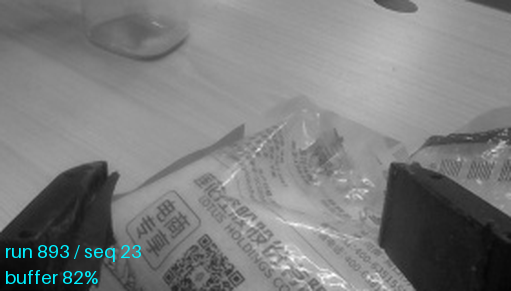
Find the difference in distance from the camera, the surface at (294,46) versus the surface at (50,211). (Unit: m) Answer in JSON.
{"result_m": 0.290}
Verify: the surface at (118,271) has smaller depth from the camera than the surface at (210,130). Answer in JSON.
{"result": true}
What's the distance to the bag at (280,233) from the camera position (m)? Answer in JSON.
{"result_m": 0.135}
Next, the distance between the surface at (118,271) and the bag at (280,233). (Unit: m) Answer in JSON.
{"result_m": 0.069}
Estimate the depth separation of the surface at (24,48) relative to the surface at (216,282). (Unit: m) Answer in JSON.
{"result_m": 0.165}
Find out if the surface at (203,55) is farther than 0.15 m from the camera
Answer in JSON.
{"result": true}
